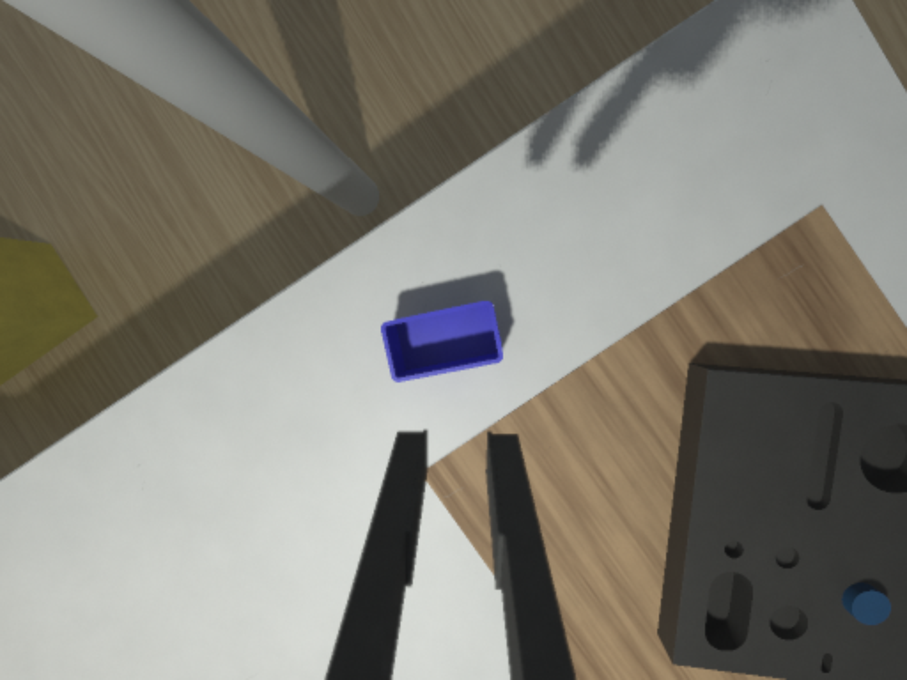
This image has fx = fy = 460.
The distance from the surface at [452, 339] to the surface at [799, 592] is 249 mm.
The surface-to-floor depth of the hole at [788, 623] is 8 mm.
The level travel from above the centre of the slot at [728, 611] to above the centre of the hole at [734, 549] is 38 mm.
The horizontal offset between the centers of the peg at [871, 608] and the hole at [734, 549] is 74 mm.
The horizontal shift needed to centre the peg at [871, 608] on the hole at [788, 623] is 41 mm.
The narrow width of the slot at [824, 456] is 13 mm.
